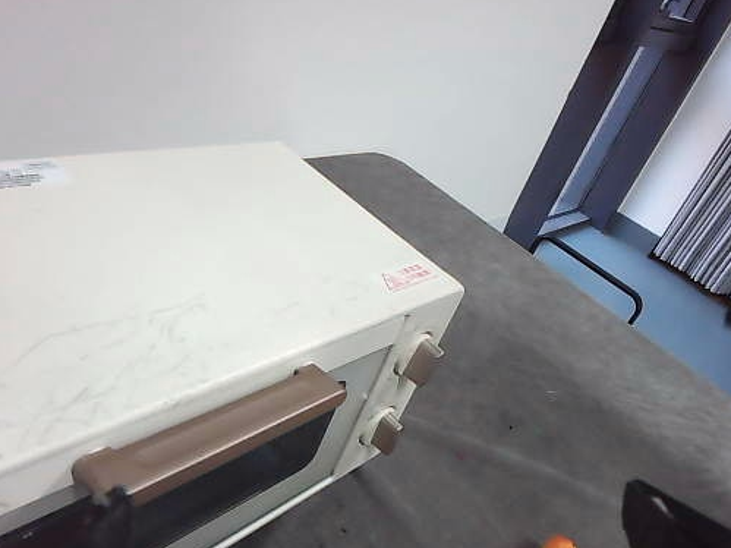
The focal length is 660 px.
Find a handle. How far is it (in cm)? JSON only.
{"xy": [158, 463], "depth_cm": 27.4}
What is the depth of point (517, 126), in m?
1.513
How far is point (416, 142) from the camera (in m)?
1.268
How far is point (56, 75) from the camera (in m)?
0.688
